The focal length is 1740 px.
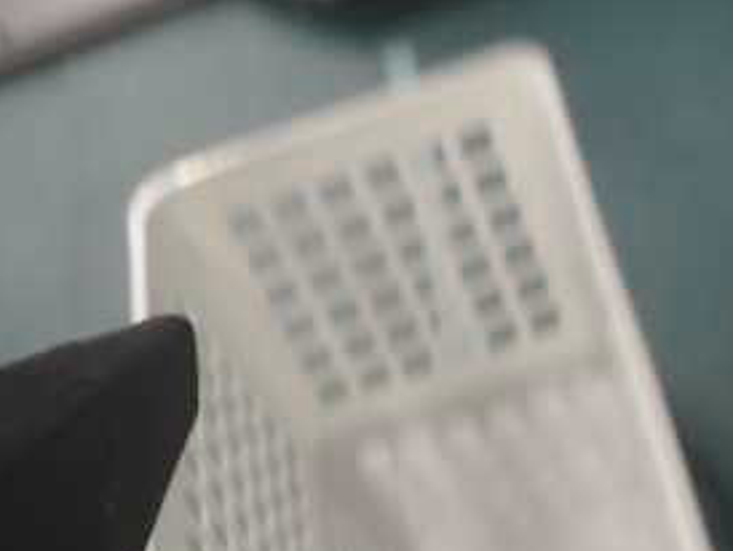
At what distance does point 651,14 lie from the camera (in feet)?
2.231

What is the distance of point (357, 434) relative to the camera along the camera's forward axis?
585mm

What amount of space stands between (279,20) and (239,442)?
0.929 ft

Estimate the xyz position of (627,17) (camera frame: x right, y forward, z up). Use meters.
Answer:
(0.103, 0.684, 0.101)

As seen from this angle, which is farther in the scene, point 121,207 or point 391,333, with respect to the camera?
point 121,207

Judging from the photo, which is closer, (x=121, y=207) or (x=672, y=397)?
(x=672, y=397)

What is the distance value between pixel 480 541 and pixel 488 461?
0.031 meters

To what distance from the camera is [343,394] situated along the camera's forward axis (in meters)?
0.582

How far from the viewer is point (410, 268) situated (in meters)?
0.549

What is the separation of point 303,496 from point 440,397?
0.057 metres

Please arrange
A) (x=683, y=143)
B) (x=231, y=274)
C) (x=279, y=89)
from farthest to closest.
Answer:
1. (x=279, y=89)
2. (x=683, y=143)
3. (x=231, y=274)

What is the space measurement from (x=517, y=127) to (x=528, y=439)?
0.106 metres

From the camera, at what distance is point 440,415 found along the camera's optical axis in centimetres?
57.7

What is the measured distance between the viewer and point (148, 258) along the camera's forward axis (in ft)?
1.698

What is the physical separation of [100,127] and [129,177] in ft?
0.136

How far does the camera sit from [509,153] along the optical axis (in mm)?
525

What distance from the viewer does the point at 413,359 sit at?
1.872 ft

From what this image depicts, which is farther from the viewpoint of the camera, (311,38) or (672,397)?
(311,38)

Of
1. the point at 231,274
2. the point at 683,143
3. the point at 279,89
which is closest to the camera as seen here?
the point at 231,274

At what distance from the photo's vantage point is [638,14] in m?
0.683

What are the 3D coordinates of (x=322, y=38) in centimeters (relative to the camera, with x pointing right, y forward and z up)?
(-1.9, 73.8, 10.0)

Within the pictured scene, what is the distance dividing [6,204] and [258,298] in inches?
8.68

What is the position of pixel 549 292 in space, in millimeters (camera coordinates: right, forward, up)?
(59, 558, -6)
